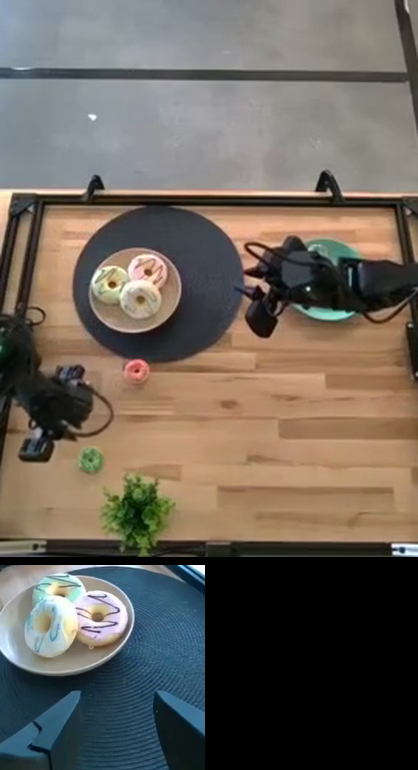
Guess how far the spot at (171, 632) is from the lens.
about 36.4 centimetres
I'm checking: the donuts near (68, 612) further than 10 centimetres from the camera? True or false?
true
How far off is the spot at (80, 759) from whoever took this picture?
about 26.0 centimetres
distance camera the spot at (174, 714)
about 8.4 centimetres
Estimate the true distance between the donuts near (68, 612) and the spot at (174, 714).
about 25.1 centimetres
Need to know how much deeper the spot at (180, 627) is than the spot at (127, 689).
about 6.0 centimetres
